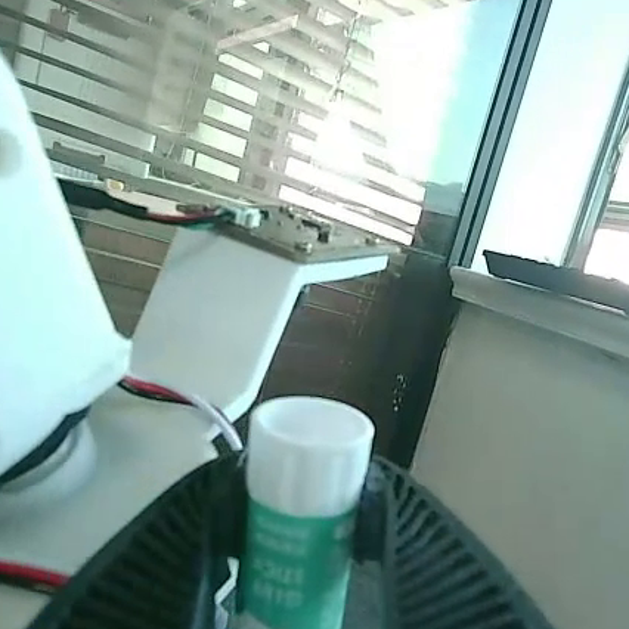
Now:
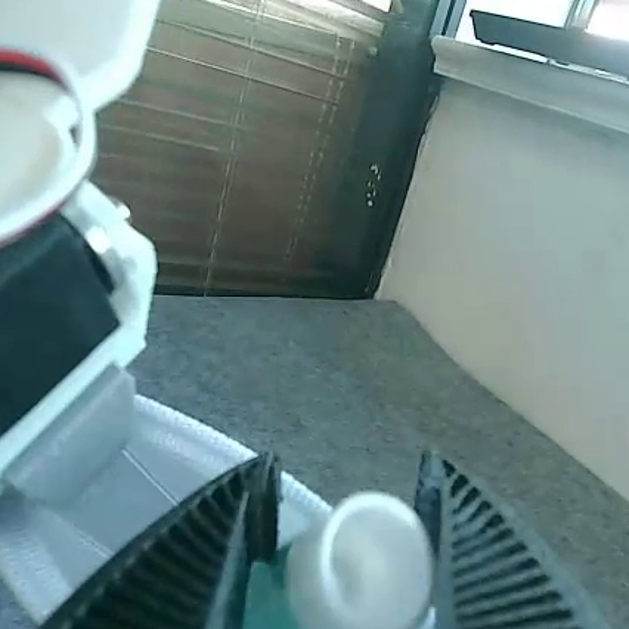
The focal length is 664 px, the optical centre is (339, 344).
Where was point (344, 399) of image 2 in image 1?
hidden
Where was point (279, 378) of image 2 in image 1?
hidden
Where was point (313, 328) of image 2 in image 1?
hidden
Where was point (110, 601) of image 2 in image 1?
on the gripper
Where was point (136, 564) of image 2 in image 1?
on the gripper
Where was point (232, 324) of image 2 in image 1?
hidden
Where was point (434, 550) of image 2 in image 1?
on the gripper
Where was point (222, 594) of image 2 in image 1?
on the gripper
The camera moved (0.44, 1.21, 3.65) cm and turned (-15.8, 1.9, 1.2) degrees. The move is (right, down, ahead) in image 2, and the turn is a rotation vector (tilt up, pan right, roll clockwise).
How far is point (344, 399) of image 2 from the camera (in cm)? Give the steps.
Match in image 1: hidden, so can't triangulate
Depth: about 51.8 cm
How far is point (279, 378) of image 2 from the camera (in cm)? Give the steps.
Match in image 1: hidden, so can't triangulate
Depth: about 52.0 cm
